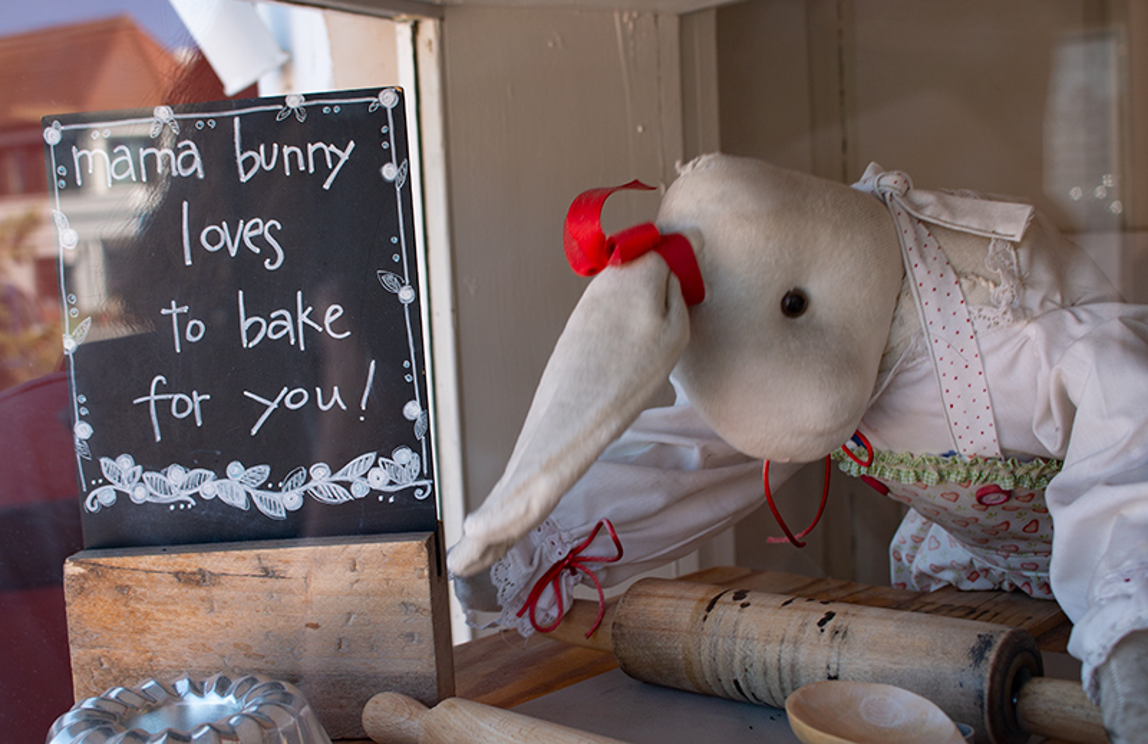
1. Please compute the straight-line distance between the red ribbon bow at (626, 243) and the lace cuff at (528, 575). Round it.
25 centimeters
2. Please compute the straight-line distance between the ruffled sleeve at (642, 510) and the chalkboard sign at (241, 321). Round it.
28 centimeters
3. Please compute the straight-line distance between the spot at pixel (667, 605) and the spot at pixel (896, 401). Round it.
18 centimeters
4. Please compute the straight-line distance between the spot at pixel (200, 201) and the spot at pixel (1042, 43). Round it.
68 centimeters
5. I want to know how far the ruffled sleeve at (642, 510) is from the camera. Round it.
91 centimeters
6. What's farther from the viewpoint: the red ribbon bow at (626, 243) or the lace cuff at (528, 575)?
the lace cuff
7. Depth estimate for the chalkboard sign, please. Round it.
80 centimeters
